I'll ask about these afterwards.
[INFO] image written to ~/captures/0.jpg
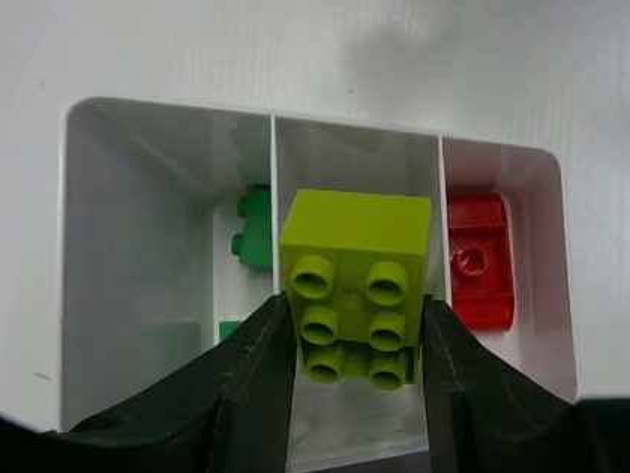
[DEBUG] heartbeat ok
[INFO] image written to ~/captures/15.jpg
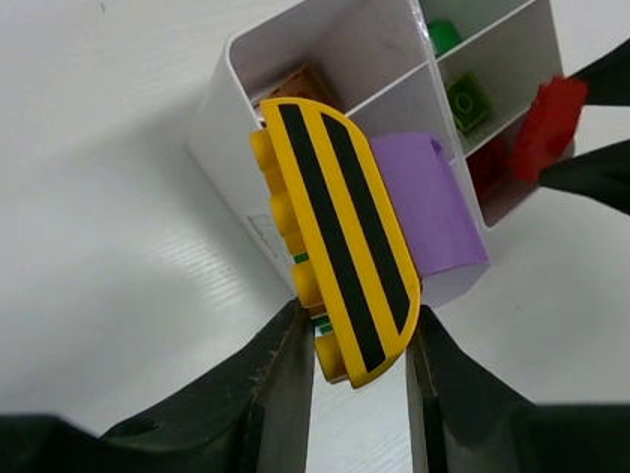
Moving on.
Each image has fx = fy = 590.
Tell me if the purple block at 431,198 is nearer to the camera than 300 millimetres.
Yes.
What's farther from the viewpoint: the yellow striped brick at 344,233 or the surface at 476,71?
The surface at 476,71.
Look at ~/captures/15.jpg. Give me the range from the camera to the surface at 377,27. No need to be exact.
295 millimetres.
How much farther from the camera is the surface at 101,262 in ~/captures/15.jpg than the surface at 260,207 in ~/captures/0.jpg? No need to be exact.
88 millimetres.
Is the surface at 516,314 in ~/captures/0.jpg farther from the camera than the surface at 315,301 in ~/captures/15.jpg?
Yes.
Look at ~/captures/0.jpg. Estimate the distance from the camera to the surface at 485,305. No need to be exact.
243 millimetres.
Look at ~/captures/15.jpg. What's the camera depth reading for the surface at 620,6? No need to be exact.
491 millimetres.
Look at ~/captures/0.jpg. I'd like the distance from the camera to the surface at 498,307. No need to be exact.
242 millimetres.
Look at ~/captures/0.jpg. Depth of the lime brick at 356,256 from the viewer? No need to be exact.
123 millimetres.
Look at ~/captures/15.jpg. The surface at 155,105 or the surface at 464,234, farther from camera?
The surface at 155,105.
